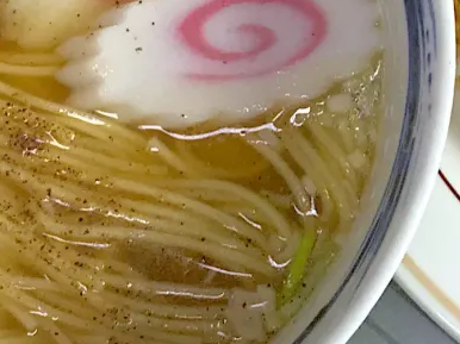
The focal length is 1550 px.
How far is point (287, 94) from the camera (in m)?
0.342
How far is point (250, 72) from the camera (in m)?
0.345
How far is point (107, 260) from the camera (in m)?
0.337
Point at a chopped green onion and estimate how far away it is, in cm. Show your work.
Position in the image: (298, 266)
Endpoints: (283, 304), (312, 230)
Size in the image = sqrt((312 - 283)^2 + (304 - 230)^2) = 79 px
Real size ≈ 1.7 cm
Depth = focal length * real size / size in the image = 1550 * 1.7 / 79 = 33.4 cm
